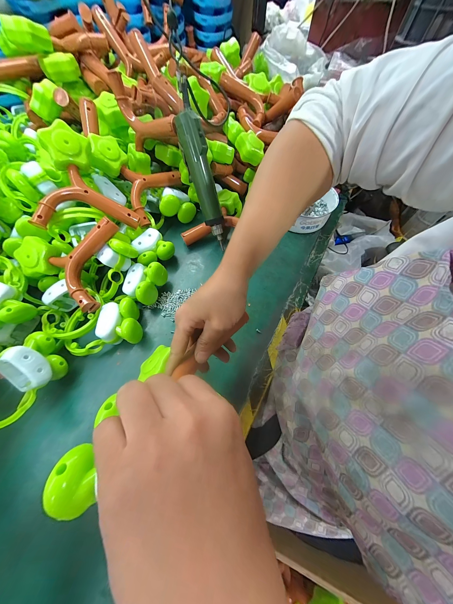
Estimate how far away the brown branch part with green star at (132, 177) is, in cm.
42.3
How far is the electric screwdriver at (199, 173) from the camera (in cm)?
39.9
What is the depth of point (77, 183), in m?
0.289
